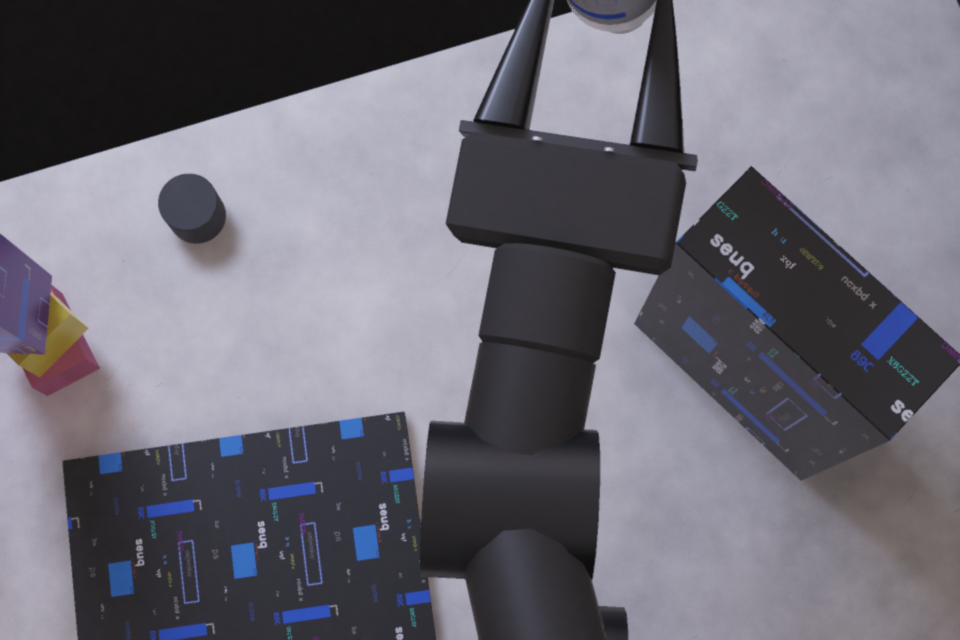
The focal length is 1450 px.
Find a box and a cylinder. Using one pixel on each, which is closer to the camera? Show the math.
Box: pixel (792, 331), depth ≈ 75.2 cm
Cylinder: pixel (192, 208), depth ≈ 94.9 cm
Compare the depths: 75.2 < 94.9
Closer to the camera: box
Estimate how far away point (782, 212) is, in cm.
76.5
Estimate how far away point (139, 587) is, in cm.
91.9
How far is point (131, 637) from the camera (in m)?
0.91
